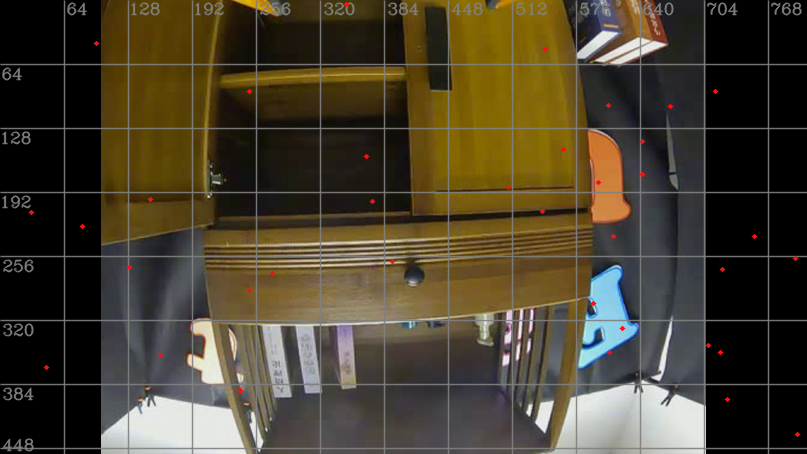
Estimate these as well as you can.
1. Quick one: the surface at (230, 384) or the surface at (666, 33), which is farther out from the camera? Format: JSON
{"value": "surface at (666, 33)"}
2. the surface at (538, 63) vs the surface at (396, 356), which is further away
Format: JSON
{"value": "surface at (396, 356)"}
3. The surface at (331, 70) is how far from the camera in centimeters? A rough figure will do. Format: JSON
{"value_cm": 45}
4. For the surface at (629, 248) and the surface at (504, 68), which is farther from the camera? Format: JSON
{"value": "surface at (629, 248)"}
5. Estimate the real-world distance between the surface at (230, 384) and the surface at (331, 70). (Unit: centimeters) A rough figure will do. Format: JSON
{"value_cm": 53}
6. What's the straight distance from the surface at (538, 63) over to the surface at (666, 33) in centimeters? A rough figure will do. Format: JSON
{"value_cm": 73}
